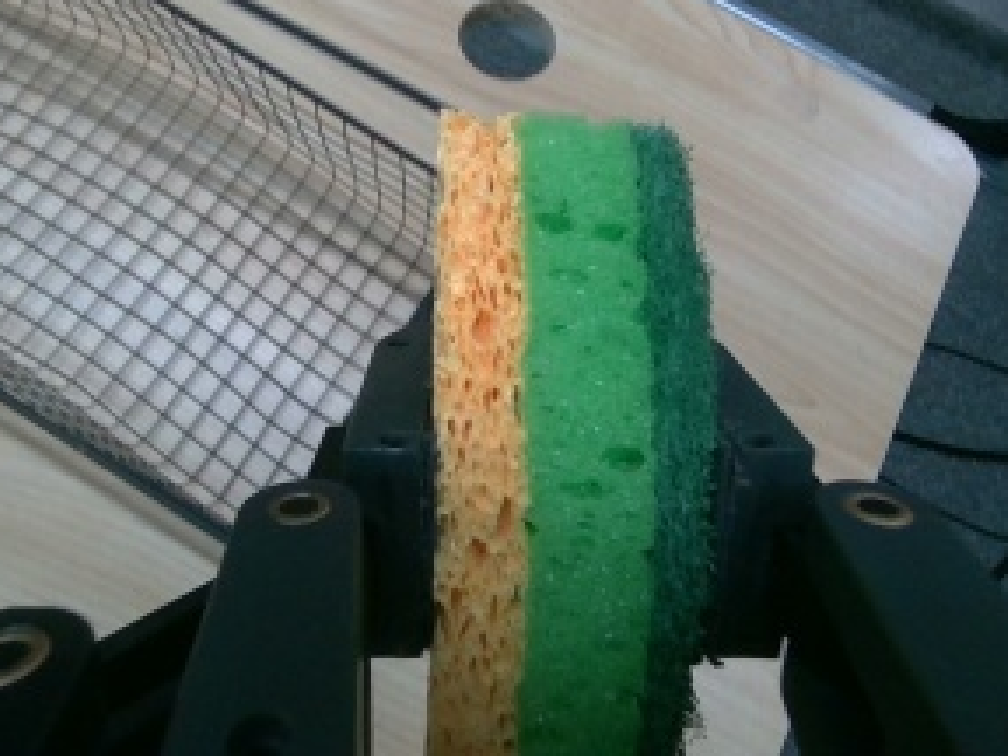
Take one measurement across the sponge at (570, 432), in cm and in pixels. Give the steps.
Actual span: about 2.7 cm
Edges: (437, 432), (710, 434)
Span in pixels = sqrt((710 - 437)^2 + (434 - 432)^2) = 273 px
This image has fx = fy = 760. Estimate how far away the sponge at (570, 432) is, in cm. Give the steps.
Depth = focal length * actual span / span in pixels = 760 * 2.7 / 273 = 7.5 cm
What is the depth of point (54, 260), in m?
0.32
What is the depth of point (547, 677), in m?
0.07
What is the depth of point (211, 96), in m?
0.35
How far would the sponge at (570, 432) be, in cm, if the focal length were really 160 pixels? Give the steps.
Depth = focal length * actual span / span in pixels = 160 * 2.7 / 273 = 1.6 cm
